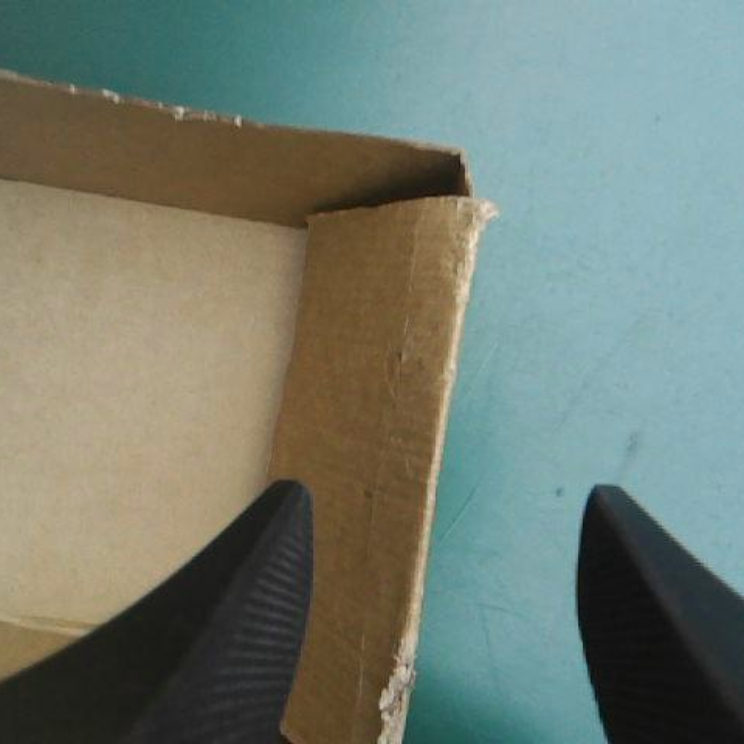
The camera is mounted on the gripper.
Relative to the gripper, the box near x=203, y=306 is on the left.
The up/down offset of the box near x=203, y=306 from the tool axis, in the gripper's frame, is 2.7 cm down.
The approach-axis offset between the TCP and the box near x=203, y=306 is 19.5 cm.
